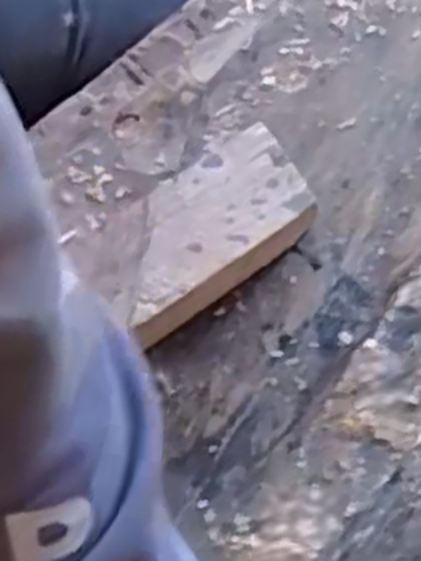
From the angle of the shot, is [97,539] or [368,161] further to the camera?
[368,161]

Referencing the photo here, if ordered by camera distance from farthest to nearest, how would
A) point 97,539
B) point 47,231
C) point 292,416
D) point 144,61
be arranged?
point 144,61 > point 292,416 > point 97,539 > point 47,231

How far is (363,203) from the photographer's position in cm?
55.1

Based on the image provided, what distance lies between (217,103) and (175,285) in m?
0.130

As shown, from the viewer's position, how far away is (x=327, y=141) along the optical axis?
0.563 metres

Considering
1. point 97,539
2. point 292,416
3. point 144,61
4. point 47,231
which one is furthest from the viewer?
point 144,61

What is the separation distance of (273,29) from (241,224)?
0.147 metres

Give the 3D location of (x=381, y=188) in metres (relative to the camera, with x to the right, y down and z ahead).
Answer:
(0.095, -0.051, 0.549)

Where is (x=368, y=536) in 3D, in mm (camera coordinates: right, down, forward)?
(77, 122, 498)

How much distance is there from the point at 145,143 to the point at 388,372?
0.189 m

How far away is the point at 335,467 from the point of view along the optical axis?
1.676ft

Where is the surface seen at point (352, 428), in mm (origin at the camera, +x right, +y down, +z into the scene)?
(72, 74, 516)

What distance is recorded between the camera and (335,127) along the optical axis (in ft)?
1.848

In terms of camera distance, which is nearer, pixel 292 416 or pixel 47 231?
pixel 47 231

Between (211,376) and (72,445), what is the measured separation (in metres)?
0.205

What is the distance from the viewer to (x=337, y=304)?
532mm

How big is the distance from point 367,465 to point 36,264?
270mm

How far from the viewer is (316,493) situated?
507mm

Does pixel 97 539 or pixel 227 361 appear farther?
pixel 227 361

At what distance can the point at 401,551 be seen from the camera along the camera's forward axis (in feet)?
1.621

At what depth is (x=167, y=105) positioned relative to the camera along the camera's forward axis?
58.2cm

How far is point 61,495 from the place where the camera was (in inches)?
13.11

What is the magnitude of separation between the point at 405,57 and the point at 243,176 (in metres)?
0.140
